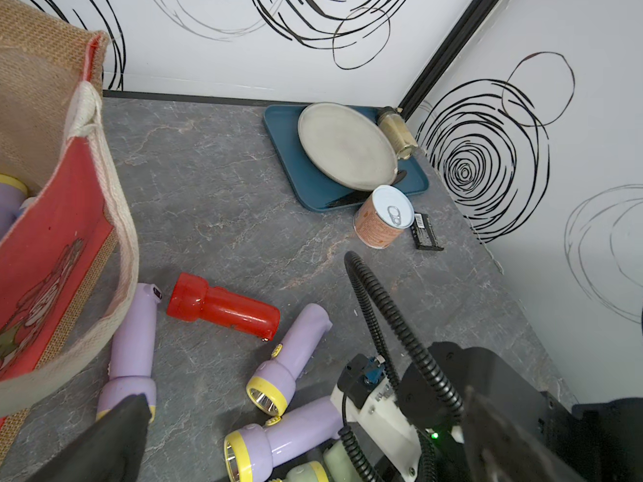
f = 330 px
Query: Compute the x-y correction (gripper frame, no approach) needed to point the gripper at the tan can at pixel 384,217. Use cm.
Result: Right by 11.8 cm and down by 12.5 cm
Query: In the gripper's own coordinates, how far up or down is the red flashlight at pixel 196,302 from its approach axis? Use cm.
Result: Down by 13.7 cm
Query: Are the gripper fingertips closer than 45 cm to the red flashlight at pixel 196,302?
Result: Yes
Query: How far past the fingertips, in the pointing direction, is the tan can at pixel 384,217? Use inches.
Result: 14.7 in
